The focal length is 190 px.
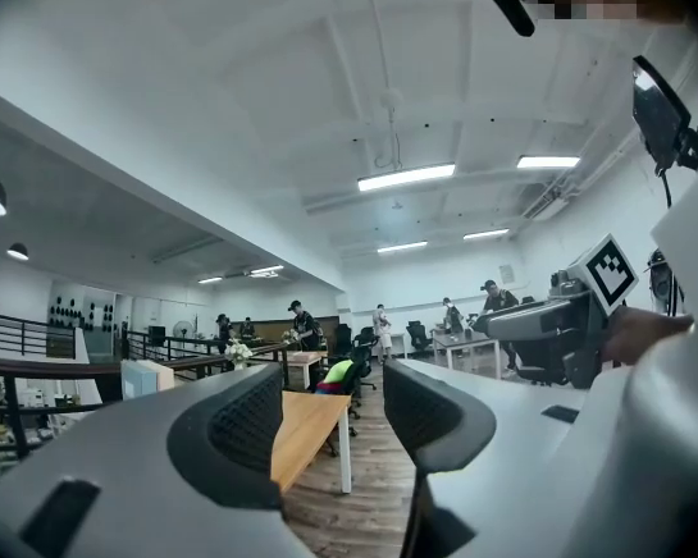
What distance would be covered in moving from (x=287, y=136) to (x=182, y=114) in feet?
4.686

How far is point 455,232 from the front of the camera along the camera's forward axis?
5005 mm

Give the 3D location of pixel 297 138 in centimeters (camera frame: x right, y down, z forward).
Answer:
(-67.6, -193.6, 222.1)

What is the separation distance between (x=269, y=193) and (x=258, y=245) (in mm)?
885

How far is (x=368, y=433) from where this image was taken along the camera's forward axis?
5.875ft

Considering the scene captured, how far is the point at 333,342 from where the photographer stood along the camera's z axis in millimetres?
5511

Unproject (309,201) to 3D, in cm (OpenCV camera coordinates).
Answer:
(-76.8, -153.1, 356.7)

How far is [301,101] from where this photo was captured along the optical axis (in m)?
1.727

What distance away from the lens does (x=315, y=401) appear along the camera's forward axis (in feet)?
3.627

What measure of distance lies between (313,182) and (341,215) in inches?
43.38

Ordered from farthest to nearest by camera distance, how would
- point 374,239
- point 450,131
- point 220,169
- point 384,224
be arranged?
point 374,239 > point 384,224 > point 450,131 > point 220,169

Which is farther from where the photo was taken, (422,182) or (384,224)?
(384,224)

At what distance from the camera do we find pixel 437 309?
206.18 inches

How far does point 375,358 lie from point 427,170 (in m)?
4.492

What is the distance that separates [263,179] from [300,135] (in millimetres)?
806

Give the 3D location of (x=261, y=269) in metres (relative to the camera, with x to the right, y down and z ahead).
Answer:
(-2.509, -0.264, 5.225)

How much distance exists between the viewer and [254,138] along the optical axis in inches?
79.89

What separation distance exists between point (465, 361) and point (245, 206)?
502.1 cm

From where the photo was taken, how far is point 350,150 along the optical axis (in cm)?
254.4

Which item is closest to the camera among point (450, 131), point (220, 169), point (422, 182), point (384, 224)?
point (220, 169)

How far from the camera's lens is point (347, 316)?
568.9 centimetres

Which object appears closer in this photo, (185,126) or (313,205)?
(185,126)

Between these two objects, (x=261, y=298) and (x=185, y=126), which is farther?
(x=261, y=298)
